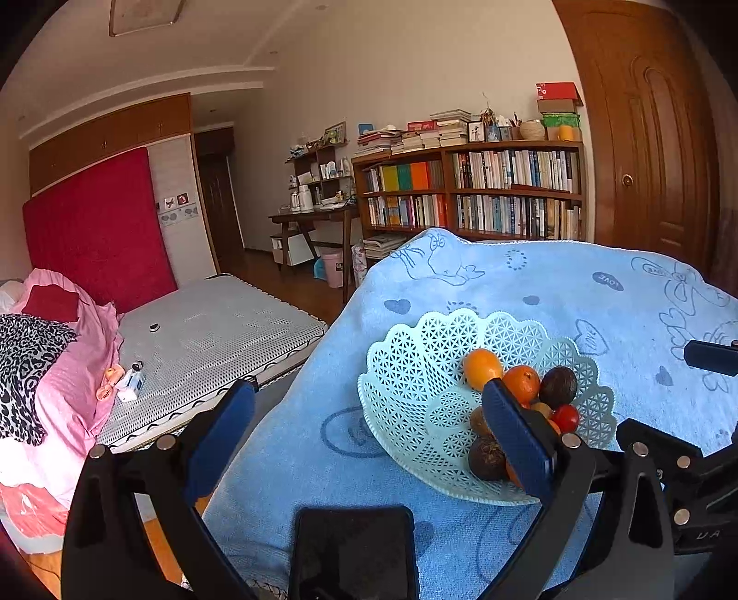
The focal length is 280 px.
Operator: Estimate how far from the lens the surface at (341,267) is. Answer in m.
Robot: 2.6 meters
